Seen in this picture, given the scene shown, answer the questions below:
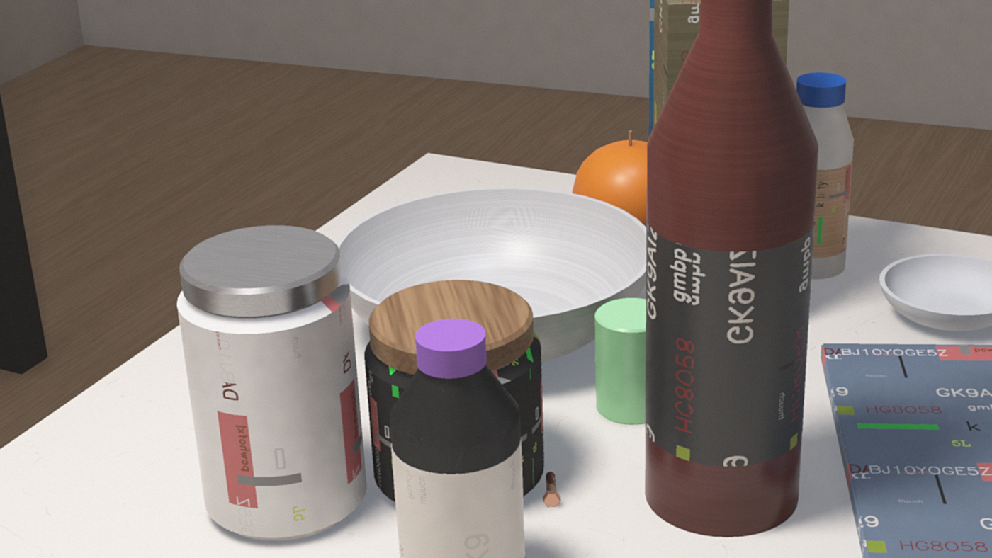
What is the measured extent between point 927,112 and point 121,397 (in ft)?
10.16

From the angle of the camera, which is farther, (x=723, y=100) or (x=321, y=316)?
(x=321, y=316)

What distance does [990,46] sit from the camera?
357.0 centimetres

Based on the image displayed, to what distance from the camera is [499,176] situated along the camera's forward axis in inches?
46.24

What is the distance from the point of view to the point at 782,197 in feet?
2.21

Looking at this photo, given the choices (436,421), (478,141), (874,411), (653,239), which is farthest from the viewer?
(478,141)

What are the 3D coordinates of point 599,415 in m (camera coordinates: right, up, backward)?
(0.056, -0.075, -0.851)

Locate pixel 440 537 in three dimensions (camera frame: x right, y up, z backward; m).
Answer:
(-0.024, -0.112, -0.676)

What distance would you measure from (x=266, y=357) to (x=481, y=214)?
0.32 metres

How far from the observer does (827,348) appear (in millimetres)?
891

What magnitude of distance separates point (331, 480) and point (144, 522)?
10.2 centimetres

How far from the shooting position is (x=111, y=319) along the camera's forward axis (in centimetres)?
291.0

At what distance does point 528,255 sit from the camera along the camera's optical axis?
1.00 m

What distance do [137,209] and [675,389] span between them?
2.82m

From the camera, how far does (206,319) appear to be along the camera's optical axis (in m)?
0.71

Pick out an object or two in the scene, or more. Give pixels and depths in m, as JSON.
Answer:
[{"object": "cylinder", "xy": [621, 360], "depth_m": 0.824}, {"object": "bowl", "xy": [504, 251], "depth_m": 0.999}]

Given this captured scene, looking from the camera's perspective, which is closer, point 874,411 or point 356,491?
point 356,491

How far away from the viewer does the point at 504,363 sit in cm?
73.6
